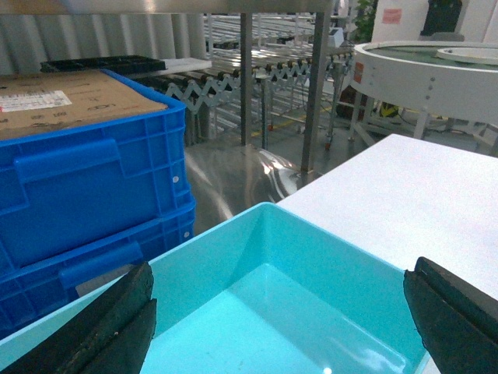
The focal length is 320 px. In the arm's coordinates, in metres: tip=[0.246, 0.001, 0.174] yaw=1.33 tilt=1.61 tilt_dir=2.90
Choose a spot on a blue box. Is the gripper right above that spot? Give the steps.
Blue box: at (327, 258)
Going straight down, the gripper lands: below the image
Error right in the image ≈ 0.075 m
Error up in the image ≈ 0.212 m
Image right, in the arm's axes = (cos(yaw), sin(yaw)) = (cos(1.33), sin(1.33)) = (0.238, 0.971)
Image up, in the arm's axes = (-sin(yaw), cos(yaw)) = (-0.971, 0.238)
Move = error right × image right + error up × image up = 0.075 × (0.238, 0.971) + 0.212 × (-0.971, 0.238) = (-0.188, 0.123) m
New position = tip + move = (0.246, 0.001) + (-0.188, 0.123) = (0.058, 0.124) m
Length of the move = √((-0.188)² + 0.123²) = 0.225 m
Lined up (within 0.02 m)? 0.225 ≥ 0.02, so no
